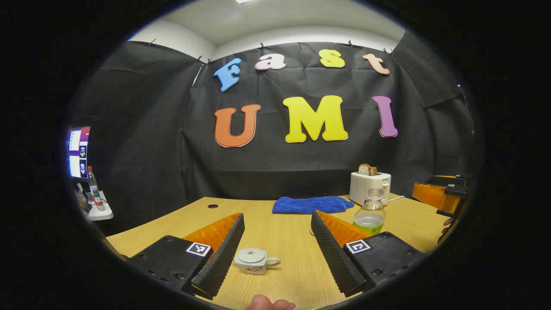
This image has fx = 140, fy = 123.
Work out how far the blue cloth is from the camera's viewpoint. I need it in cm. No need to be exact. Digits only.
55
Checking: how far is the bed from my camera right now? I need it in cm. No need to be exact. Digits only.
No bed visible
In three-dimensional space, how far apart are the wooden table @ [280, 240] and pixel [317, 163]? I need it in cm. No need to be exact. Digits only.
47
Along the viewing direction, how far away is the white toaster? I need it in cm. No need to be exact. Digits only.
44
